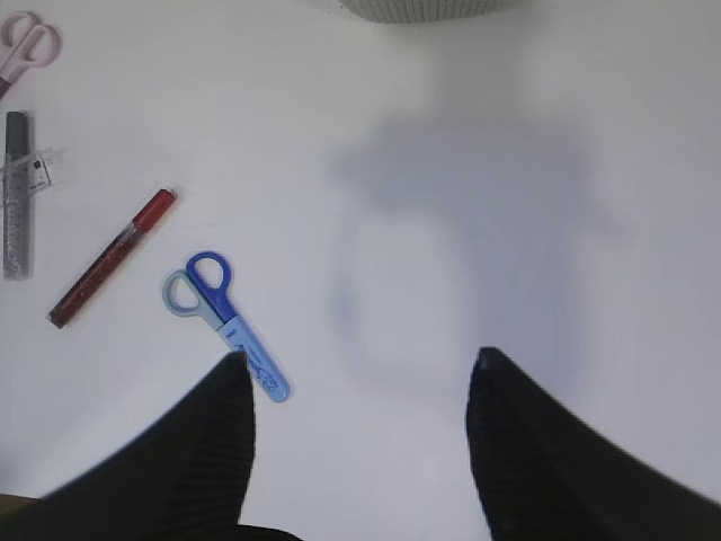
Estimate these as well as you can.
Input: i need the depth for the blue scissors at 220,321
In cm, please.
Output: about 39.7 cm
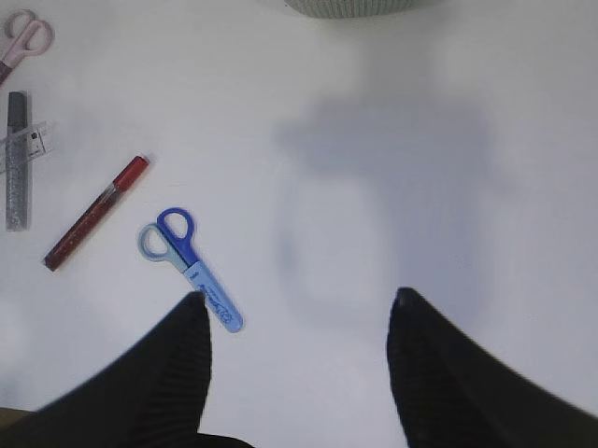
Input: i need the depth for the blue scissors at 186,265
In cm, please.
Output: about 39.8 cm
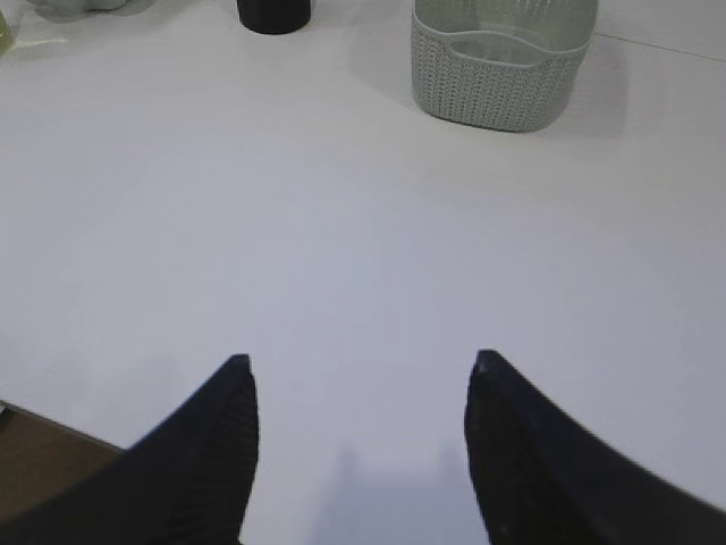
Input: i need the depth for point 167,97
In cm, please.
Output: about 53.0 cm
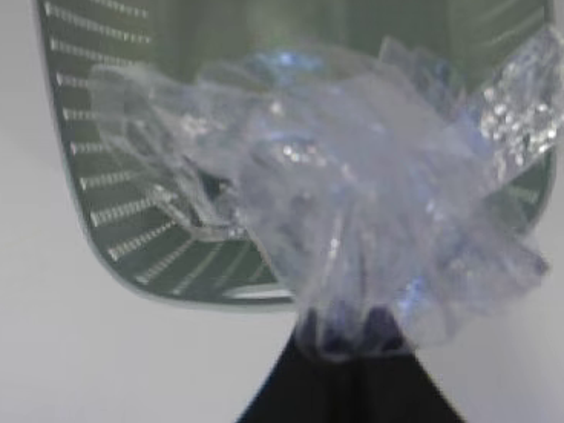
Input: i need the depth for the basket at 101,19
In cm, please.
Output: about 28.6 cm
